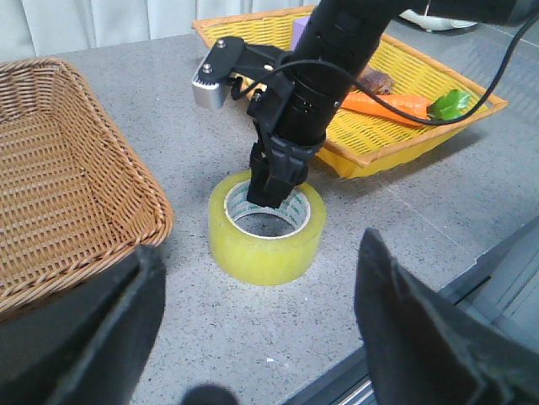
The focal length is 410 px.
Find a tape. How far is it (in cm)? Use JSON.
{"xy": [263, 261], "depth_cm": 35.5}
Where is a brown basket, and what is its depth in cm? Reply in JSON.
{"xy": [81, 200], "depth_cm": 41.3}
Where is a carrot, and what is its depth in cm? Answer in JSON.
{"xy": [413, 105], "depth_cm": 56.9}
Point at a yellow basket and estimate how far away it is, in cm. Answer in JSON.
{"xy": [365, 138], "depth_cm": 55.4}
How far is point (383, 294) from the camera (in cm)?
9.5
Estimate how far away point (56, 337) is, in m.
0.07
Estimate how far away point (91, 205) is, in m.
0.41
